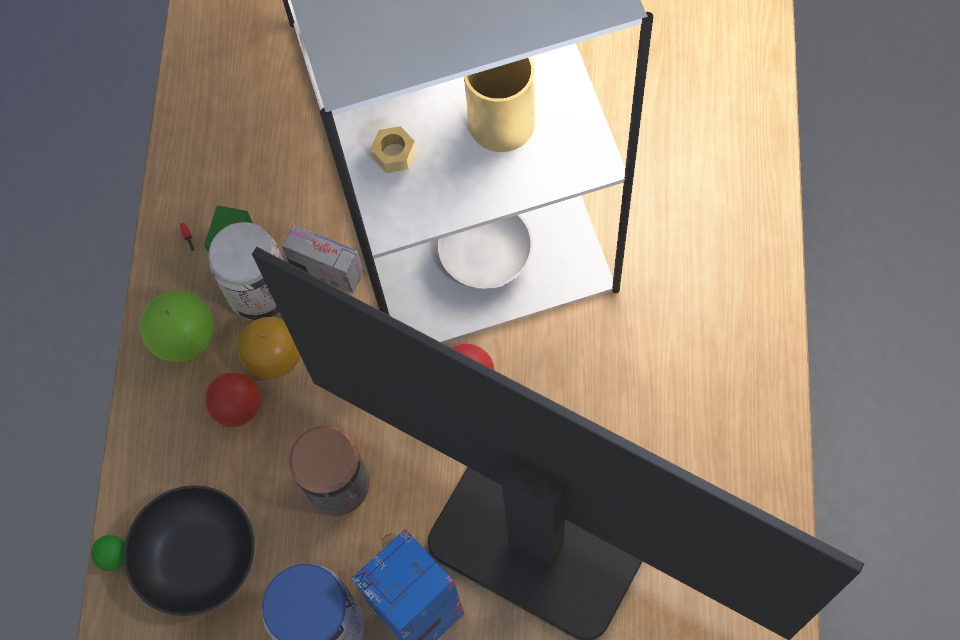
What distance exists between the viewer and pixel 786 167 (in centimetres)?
172.1

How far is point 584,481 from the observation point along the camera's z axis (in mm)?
1267

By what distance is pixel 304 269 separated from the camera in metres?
1.685

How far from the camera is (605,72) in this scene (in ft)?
5.839

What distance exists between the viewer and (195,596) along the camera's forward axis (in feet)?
5.102

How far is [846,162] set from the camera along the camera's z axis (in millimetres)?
2621

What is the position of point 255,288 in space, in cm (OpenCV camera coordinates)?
(-25.1, -3.5, 158.6)

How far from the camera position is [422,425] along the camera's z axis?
1.410 m

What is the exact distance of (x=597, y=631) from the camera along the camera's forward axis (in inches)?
59.87

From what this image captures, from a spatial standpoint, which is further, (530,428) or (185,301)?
(185,301)

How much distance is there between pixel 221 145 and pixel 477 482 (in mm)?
541

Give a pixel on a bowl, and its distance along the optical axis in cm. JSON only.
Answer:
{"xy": [189, 550], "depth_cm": 157.9}

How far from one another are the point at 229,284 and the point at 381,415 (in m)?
0.253

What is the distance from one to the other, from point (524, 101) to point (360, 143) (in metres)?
0.185

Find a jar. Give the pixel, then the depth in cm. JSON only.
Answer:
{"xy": [243, 269], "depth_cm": 157.2}

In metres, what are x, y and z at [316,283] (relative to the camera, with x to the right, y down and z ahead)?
(-0.135, -0.030, 1.176)

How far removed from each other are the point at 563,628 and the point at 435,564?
223 mm

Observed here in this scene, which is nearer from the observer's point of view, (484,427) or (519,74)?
(484,427)

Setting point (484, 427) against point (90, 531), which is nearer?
point (484, 427)
